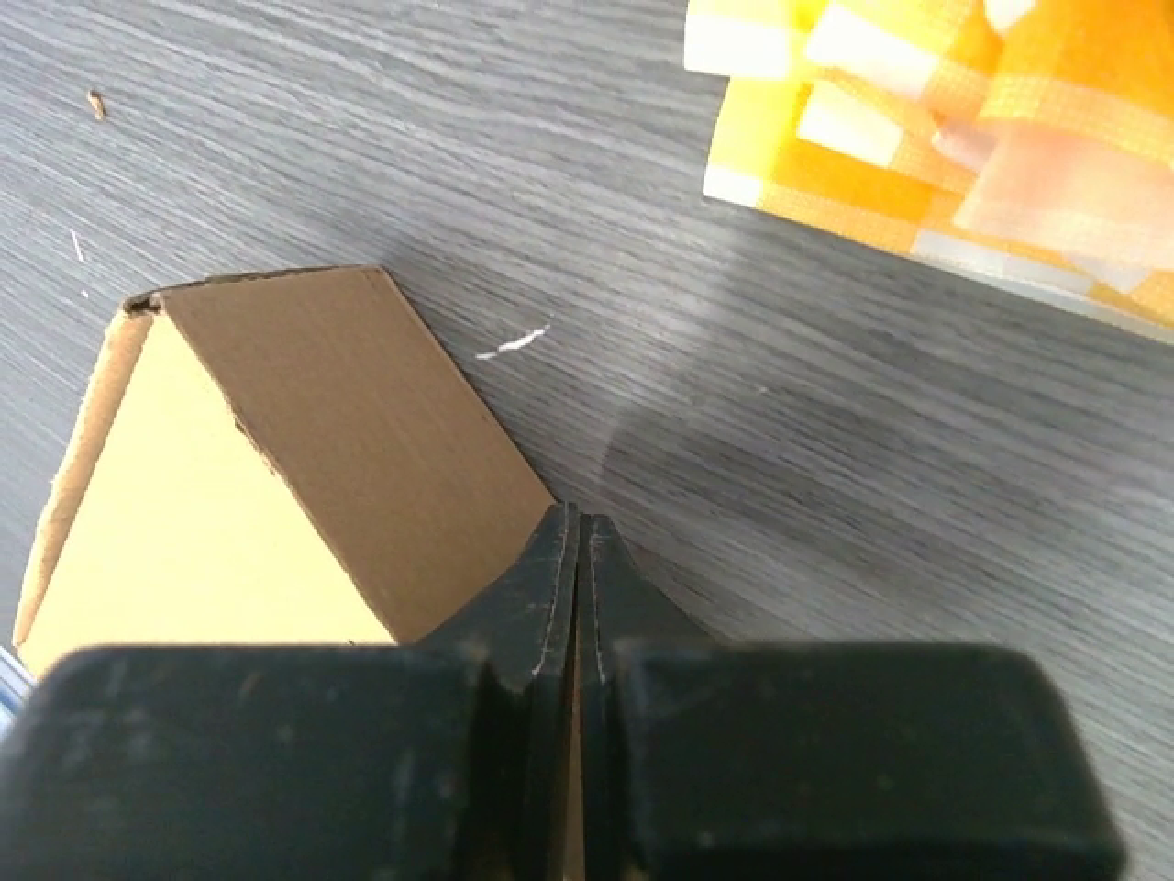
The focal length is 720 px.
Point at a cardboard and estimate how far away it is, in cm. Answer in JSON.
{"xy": [287, 472], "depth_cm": 12.9}
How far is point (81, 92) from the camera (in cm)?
21.7
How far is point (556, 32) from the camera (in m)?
0.135
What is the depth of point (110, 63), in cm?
20.5
